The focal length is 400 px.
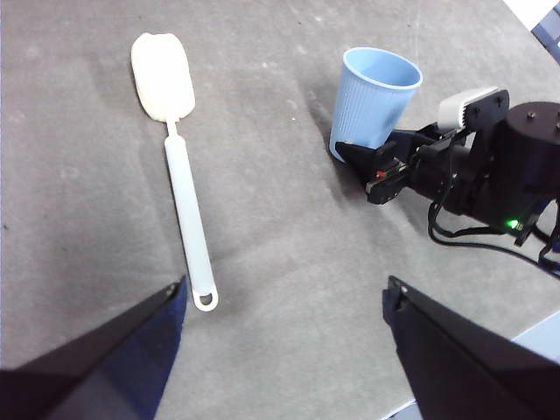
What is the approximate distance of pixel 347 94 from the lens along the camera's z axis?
38.0cm

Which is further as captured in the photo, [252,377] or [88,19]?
[88,19]

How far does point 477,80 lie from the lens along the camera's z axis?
673 mm

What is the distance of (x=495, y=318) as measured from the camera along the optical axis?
0.43m

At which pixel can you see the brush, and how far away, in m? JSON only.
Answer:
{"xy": [178, 187], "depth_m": 0.357}

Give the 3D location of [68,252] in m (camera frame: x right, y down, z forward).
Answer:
(-0.172, 0.033, 0.314)

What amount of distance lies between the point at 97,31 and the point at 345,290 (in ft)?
1.26

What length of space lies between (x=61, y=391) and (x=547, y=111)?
13.44 inches

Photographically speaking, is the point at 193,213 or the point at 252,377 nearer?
the point at 252,377

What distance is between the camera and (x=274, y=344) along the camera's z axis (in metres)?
0.33

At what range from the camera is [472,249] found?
1.548 feet

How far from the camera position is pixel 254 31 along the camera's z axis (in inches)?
21.10

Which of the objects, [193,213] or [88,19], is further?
[88,19]

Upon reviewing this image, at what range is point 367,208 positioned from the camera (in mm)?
447

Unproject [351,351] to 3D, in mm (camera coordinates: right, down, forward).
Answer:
(58, 126, 356)

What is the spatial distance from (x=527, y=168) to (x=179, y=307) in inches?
10.78

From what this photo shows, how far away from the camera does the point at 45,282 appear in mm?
297

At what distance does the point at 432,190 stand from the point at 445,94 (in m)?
0.33
